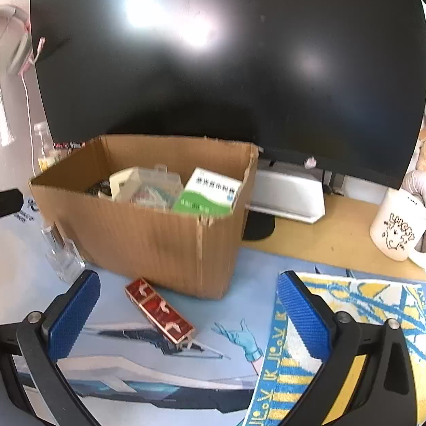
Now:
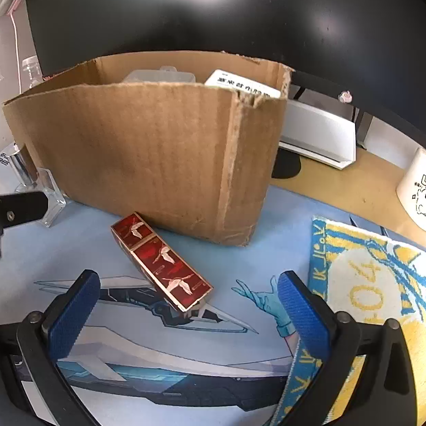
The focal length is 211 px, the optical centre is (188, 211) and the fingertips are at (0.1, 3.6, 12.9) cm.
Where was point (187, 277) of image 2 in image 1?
[178, 321]
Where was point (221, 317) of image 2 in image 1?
[204, 348]
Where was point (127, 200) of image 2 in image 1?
[135, 269]
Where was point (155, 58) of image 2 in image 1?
[150, 144]
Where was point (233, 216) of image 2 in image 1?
[207, 281]
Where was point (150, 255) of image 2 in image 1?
[153, 307]
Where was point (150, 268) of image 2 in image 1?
[152, 315]
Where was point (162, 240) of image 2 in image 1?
[160, 297]
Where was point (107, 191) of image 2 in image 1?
[119, 260]
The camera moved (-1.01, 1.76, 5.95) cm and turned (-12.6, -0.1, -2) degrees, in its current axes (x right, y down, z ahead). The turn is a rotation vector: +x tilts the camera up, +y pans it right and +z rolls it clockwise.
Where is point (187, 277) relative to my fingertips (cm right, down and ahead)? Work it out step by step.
Same point in image 1: (178, 321)
Lens distortion: too large to triangulate
Depth by eye: about 11.0 cm
Right of the camera: about -0.1 cm
Down from the camera: about 3.6 cm
From the fingertips = (right, down, depth) - fingertips = (-0.1, 3.6, 11.0) - (0.1, 3.6, 12.9) = (-0.2, 0.0, -1.9) cm
Between the fingers? yes
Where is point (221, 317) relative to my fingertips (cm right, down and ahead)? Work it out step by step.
Same point in image 1: (204, 348)
Lens distortion: too large to triangulate
Depth by eye: about 11.4 cm
Right of the camera: about 2.0 cm
Down from the camera: about 6.4 cm
From the fingertips = (right, down, depth) - fingertips = (2.0, 6.4, 11.4) - (0.1, 3.6, 12.9) = (1.9, 2.8, -1.5) cm
Between the fingers? no
